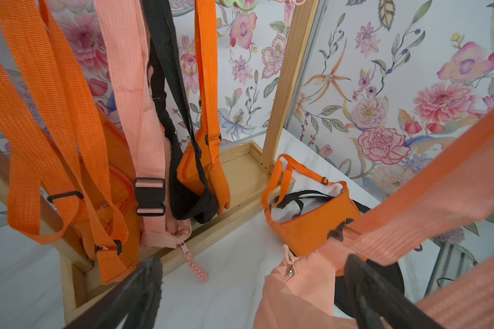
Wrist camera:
### What is the distance that the fingertips are from the orange strap @ x=43, y=55, in m? Just the number.
0.233

### Does the bag @ x=87, y=183 appear on the right-hand side relative to the gripper?
No

### How far left/right must the TCP travel to sit in line with the black strap @ x=189, y=205, in m?
left by 0.132

### With 0.4 m more along my pointing direction, would I still be short of the black strap @ x=189, y=205?
No

